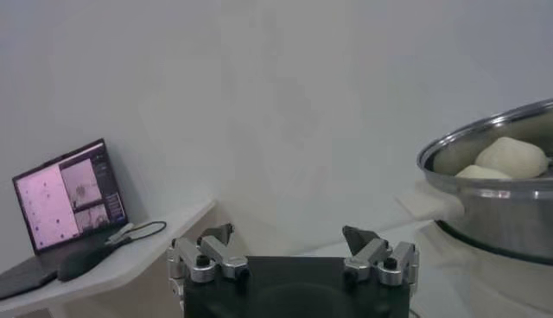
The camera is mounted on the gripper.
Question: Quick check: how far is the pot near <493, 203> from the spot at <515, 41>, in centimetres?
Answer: The 3D distance between the pot near <493, 203> and the spot at <515, 41> comes to 50.7 centimetres.

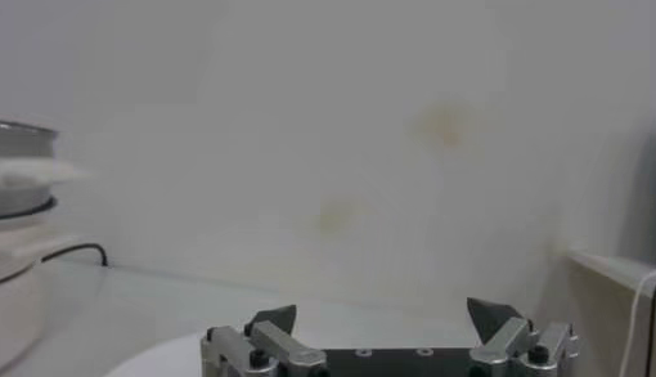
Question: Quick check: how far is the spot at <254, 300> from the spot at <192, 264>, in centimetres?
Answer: The 3D distance between the spot at <254, 300> and the spot at <192, 264> comes to 13.9 centimetres.

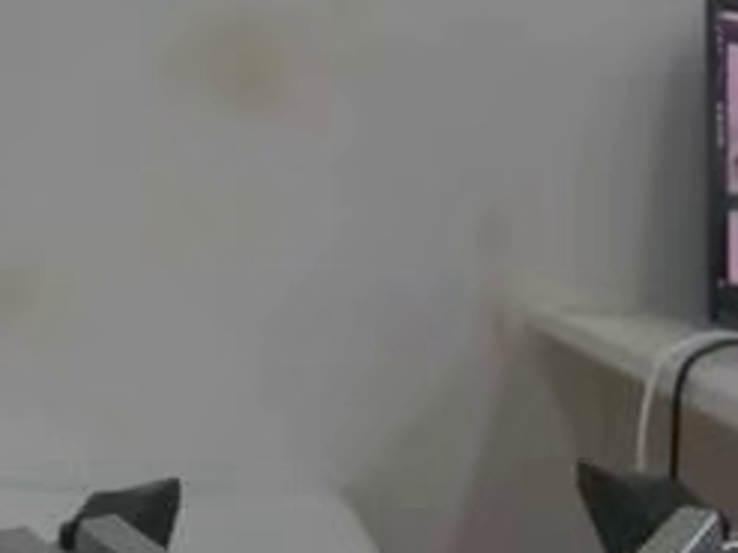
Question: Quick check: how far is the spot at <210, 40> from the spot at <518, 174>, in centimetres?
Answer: The 3D distance between the spot at <210, 40> and the spot at <518, 174> comes to 25.8 centimetres.

